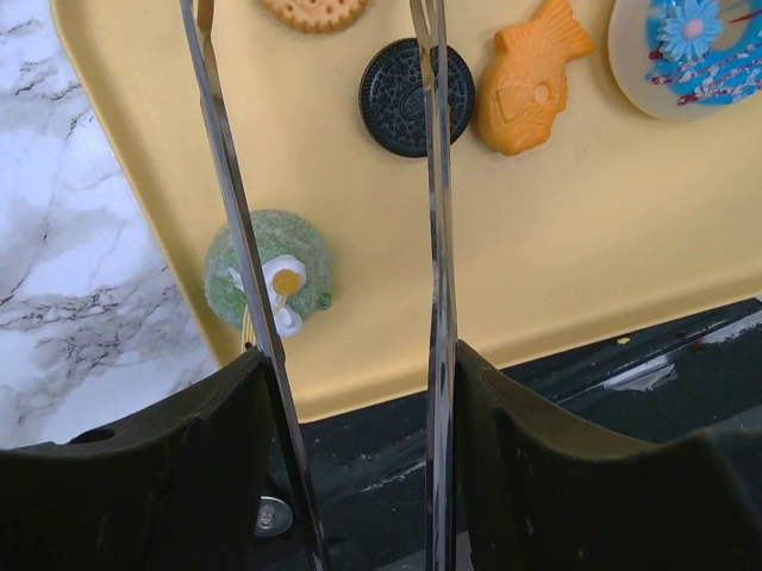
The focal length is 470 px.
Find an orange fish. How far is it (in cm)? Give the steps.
Position in the image: (522, 88)
Opposite edges: (494, 57), (567, 92)
Apparent size = sqrt((567 - 494)^2 + (92 - 57)^2) = 81 px
True size ≈ 3.3 cm
Distance = focal length * true size / apparent size = 470 * 3.3 / 81 = 19.1 cm
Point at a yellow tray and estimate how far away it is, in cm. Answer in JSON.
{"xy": [623, 226], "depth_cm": 22.3}
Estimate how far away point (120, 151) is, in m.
0.185
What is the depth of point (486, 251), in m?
0.223
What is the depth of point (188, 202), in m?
0.204
